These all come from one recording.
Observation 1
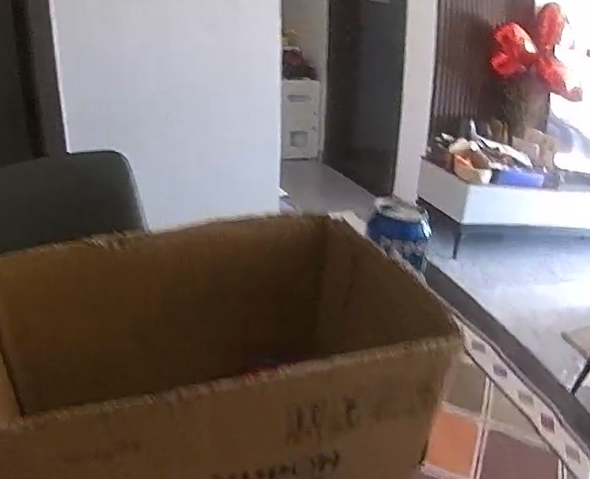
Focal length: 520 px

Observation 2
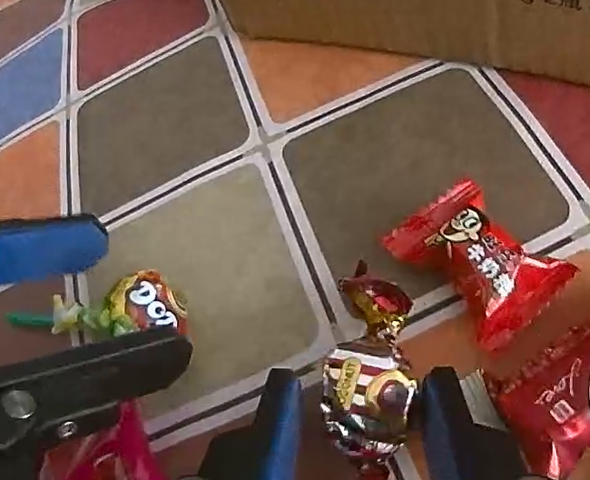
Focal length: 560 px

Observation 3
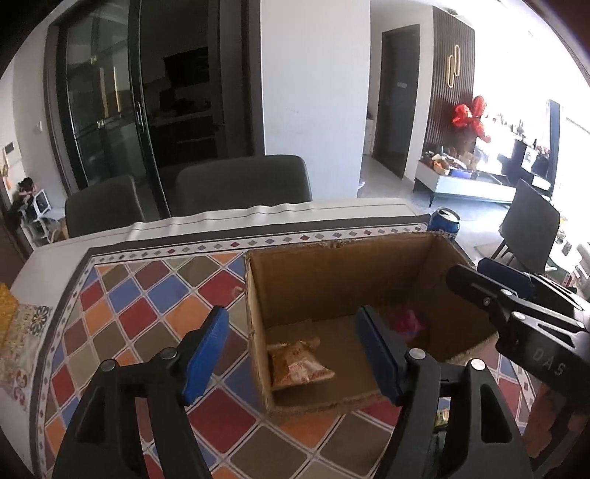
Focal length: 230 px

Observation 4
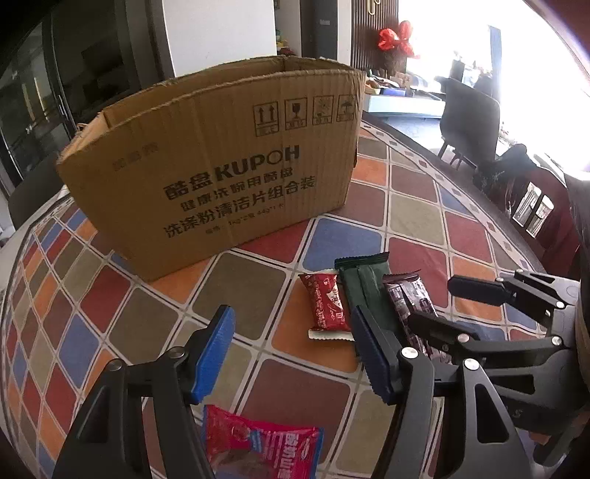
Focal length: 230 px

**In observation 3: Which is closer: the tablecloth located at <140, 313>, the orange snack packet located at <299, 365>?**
orange snack packet

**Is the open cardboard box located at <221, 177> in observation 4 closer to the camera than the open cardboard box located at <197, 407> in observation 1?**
Yes

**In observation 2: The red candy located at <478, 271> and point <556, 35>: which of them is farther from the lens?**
point <556, 35>

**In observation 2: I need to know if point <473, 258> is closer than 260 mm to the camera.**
Yes

